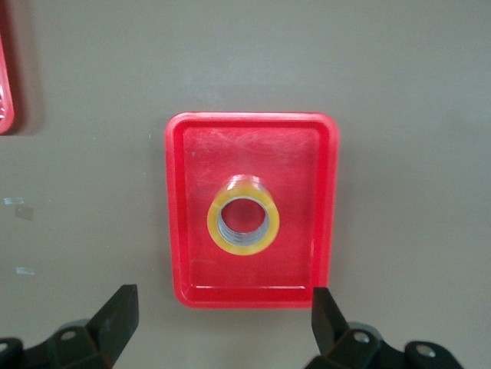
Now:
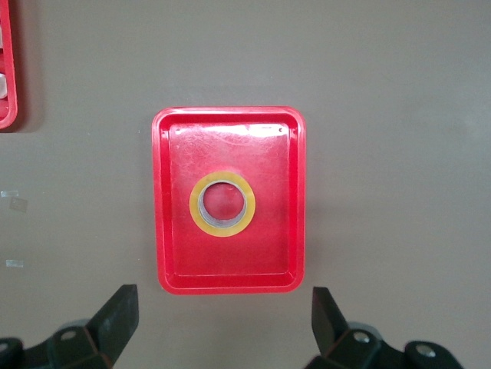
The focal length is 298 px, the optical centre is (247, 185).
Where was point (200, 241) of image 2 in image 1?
[217, 254]
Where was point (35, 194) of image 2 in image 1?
[41, 202]
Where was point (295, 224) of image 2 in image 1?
[321, 241]
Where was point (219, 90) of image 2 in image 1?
[241, 90]
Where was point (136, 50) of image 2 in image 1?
[145, 41]
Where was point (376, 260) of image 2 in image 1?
[404, 277]
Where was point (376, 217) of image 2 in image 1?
[408, 233]
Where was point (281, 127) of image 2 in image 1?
[310, 135]
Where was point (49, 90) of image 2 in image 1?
[48, 88]
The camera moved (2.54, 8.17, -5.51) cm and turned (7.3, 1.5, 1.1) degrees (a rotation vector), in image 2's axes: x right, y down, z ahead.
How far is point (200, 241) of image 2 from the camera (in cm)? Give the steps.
Same point in image 1: (217, 254)
Lens distortion: small
With the camera's turn undone = (217, 254) rotated by (-7.3, -1.5, -1.1) degrees = (210, 296)
Disparity in y = 296 − 241 = 55 px
Pixels from centre = 296 − 185 = 111 px
Depth = (focal length × move down − pixels from centre × move ahead) / disparity = (298 × 8.17 − 111 × (-5.51)) / 55 = (2434.66 − (-611.61)) / 55 = 3046.27 / 55 = 55.4 cm
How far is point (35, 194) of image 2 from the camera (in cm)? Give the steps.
Same point in image 1: (41, 202)
Lens distortion: small
With the camera's turn undone = (41, 202) rotated by (-7.3, -1.5, -1.1) degrees = (26, 245)
Disparity in y = 245 − 194 = 51 px
Pixels from centre = 245 − 185 = 60 px
Depth = (focal length × move down − pixels from centre × move ahead) / disparity = (298 × 8.17 − 60 × (-5.51)) / 51 = (2434.66 − (-330.6)) / 51 = 2765.26 / 51 = 54.2 cm
